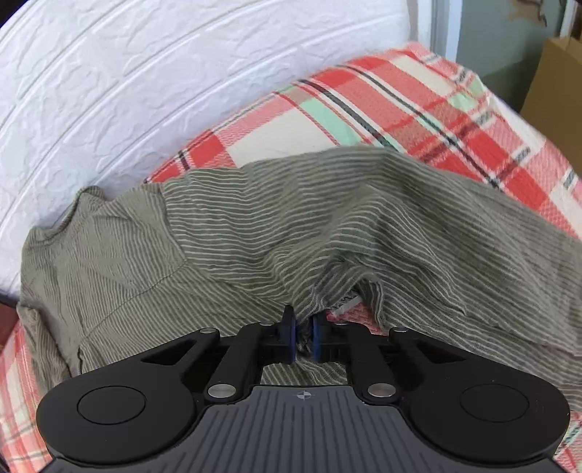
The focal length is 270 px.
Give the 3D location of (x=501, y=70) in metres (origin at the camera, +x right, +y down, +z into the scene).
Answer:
(0.488, -0.423, 0.418)

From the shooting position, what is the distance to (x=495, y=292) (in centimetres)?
11.8

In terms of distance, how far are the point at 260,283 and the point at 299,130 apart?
0.123 metres

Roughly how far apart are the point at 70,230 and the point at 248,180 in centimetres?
22.4

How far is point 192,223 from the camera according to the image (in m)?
0.188

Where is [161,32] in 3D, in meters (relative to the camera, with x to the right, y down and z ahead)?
(-0.135, -0.207, 0.177)

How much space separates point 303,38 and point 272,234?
258 millimetres

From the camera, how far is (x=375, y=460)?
0.038m

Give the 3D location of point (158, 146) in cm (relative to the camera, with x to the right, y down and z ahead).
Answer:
(-17.0, -11.8, 27.7)

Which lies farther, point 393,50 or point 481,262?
point 393,50

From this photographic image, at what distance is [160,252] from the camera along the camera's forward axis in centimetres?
18.9

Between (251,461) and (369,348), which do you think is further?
(369,348)

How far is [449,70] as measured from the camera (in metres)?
0.195

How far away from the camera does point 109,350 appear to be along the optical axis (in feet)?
0.550

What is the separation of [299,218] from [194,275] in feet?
0.268

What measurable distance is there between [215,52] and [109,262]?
0.236 metres

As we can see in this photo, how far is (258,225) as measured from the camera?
6.94 inches

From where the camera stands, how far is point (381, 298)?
0.144m

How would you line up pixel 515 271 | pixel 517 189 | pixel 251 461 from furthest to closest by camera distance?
pixel 517 189 > pixel 515 271 > pixel 251 461

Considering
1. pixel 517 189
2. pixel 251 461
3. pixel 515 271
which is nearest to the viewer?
pixel 251 461

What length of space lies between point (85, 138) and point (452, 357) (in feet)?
1.156

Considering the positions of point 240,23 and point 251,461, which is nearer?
point 251,461

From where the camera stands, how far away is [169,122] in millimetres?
264
